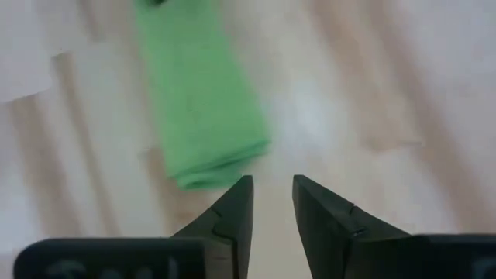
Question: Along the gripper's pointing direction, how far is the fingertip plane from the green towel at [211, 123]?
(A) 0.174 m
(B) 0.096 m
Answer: B

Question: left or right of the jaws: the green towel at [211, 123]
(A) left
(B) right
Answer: A

